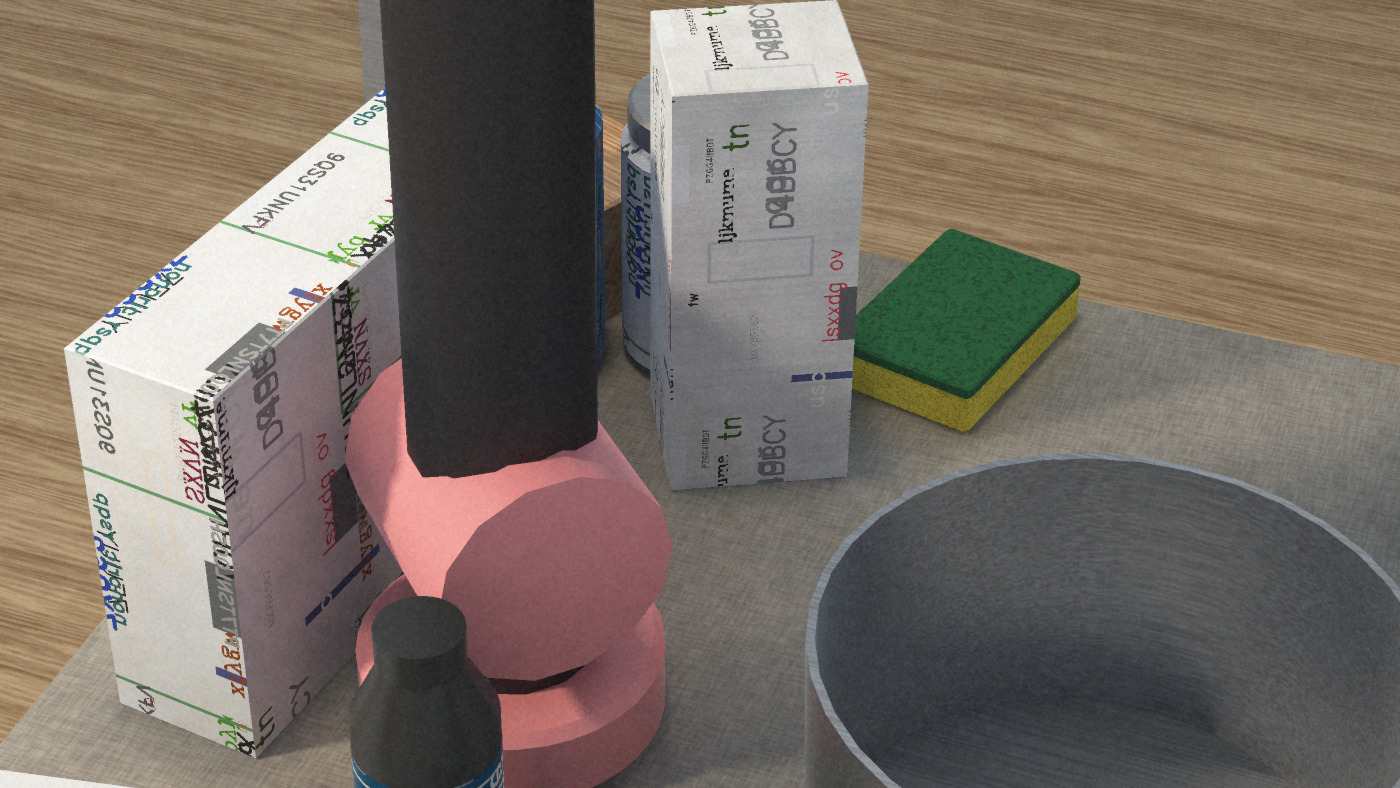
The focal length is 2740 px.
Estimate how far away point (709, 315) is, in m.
1.064
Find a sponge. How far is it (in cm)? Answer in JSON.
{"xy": [960, 328], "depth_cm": 116.7}
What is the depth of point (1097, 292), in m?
2.787
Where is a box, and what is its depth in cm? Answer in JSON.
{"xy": [754, 240], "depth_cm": 104.6}
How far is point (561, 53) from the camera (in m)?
0.823
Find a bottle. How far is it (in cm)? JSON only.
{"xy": [424, 705], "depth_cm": 86.6}
